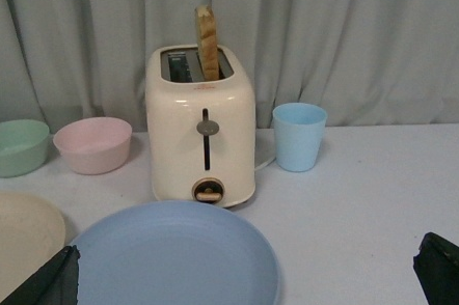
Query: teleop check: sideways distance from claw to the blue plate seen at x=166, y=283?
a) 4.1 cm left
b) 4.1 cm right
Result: a
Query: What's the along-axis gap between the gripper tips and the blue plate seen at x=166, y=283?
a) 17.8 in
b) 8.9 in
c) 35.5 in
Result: b
